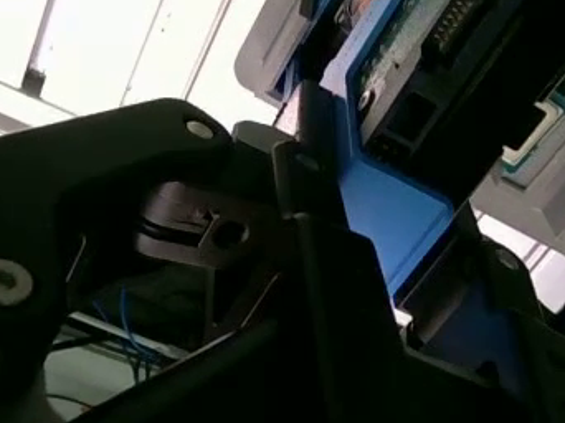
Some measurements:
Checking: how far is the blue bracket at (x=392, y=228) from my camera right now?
122 millimetres.
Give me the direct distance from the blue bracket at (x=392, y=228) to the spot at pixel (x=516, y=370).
39 millimetres.
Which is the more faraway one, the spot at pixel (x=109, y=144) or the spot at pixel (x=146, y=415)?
The spot at pixel (x=109, y=144).
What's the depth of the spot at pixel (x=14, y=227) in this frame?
76 millimetres.
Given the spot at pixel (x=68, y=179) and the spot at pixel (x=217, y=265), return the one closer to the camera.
The spot at pixel (x=68, y=179).
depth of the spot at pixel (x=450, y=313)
119 millimetres.
